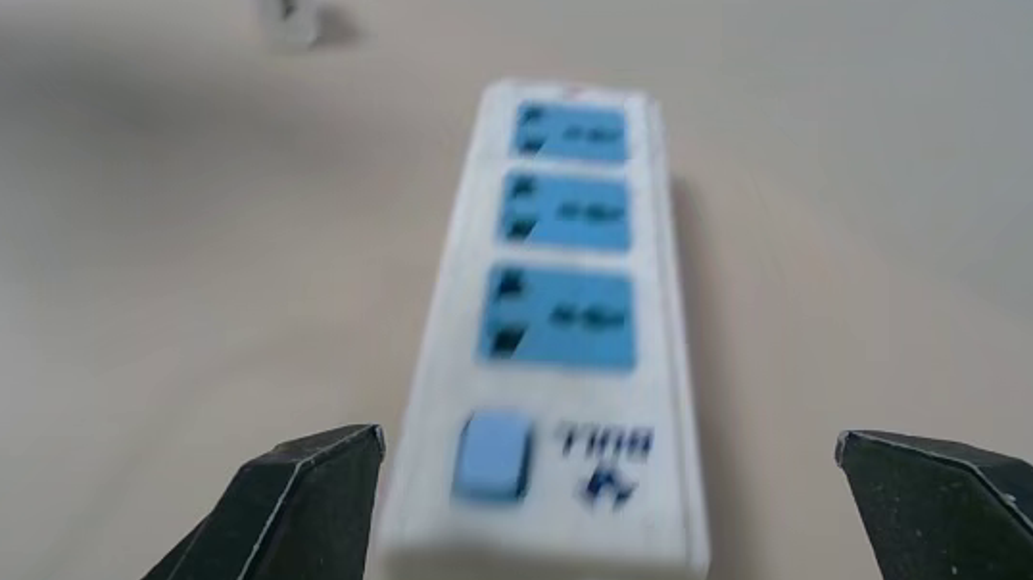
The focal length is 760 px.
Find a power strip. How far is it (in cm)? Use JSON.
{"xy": [544, 504], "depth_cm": 13.8}
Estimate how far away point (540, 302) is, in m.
0.175
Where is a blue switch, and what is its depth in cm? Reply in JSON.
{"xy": [496, 440], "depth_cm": 14.4}
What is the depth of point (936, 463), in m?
0.082
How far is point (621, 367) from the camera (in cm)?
16.3
